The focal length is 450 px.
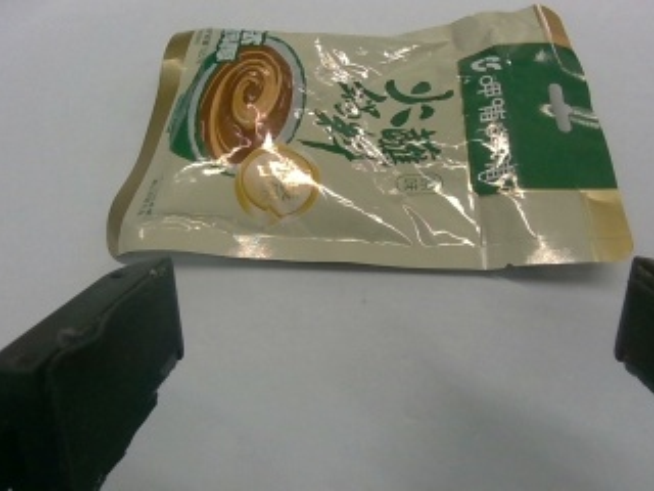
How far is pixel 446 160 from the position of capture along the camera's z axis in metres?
0.16

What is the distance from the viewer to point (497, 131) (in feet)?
0.53

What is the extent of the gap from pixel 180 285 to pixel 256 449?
0.06 m

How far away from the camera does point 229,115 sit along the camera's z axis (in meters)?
0.17

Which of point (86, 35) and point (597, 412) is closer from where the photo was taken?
point (597, 412)

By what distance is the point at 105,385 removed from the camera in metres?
0.07

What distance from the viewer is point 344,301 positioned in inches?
5.87

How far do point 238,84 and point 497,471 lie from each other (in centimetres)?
16.3

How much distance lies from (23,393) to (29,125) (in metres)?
0.19

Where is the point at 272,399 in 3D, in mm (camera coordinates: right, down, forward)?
(-16, 46, 135)

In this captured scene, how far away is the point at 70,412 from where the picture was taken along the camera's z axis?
0.06 metres

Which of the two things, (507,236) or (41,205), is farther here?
(41,205)

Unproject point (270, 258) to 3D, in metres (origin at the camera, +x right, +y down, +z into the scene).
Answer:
(-0.019, 0.005, 0.155)

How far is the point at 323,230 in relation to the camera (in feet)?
0.51

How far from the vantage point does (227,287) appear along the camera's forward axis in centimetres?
15.5

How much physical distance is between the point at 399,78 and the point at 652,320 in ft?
0.47

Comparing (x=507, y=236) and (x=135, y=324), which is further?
(x=507, y=236)

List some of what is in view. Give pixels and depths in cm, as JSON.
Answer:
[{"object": "crinkled gold-and-green foil snack packet", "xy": [366, 144], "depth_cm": 17.1}]
